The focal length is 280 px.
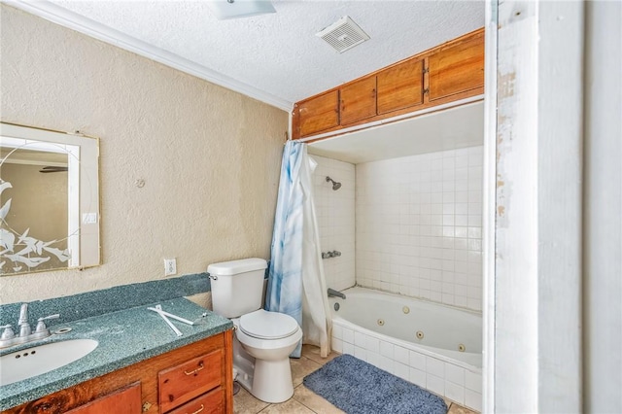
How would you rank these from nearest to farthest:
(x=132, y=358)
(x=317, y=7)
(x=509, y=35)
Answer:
1. (x=509, y=35)
2. (x=132, y=358)
3. (x=317, y=7)

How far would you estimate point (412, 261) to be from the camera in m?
2.90

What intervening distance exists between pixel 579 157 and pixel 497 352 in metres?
0.23

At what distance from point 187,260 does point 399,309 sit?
81.3 inches

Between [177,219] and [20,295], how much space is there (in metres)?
0.81

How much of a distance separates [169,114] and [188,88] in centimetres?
24

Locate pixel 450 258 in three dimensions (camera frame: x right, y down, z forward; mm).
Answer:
(1326, 485, 2656)

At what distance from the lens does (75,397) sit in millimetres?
1056

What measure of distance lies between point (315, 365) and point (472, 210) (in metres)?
1.93

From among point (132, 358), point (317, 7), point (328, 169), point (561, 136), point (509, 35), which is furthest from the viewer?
point (328, 169)

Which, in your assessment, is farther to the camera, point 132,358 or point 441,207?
point 441,207

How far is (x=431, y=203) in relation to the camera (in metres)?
2.78

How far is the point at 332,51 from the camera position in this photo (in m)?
1.77

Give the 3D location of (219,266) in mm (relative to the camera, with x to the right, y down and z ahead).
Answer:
(-658, 428, 2002)

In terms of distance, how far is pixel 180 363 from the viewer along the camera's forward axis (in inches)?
52.8

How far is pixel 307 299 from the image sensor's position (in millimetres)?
2455

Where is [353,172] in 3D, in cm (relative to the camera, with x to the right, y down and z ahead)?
(51, -42, 337)

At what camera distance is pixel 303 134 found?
8.28 ft

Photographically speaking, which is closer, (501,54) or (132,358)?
(501,54)

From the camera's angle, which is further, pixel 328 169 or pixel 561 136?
pixel 328 169

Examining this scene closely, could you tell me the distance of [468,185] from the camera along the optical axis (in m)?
2.56

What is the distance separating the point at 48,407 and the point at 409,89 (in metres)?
2.36

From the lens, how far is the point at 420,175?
2861 mm
